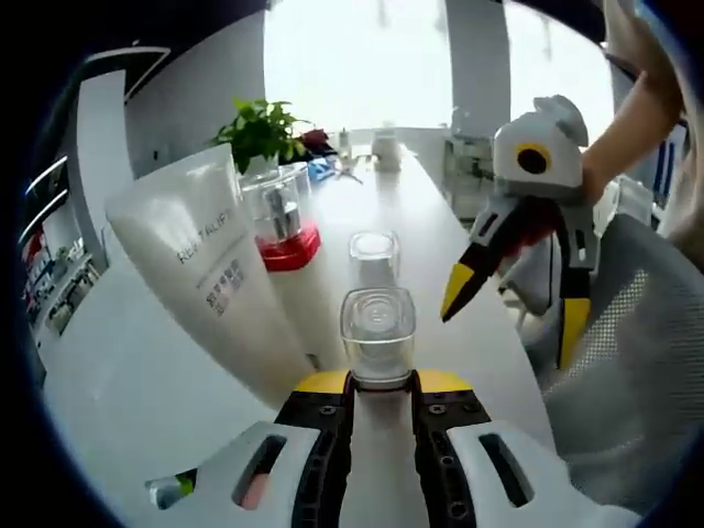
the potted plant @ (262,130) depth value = 0.629 m
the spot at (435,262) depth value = 0.314 m
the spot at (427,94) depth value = 1.634 m
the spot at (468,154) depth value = 1.682 m
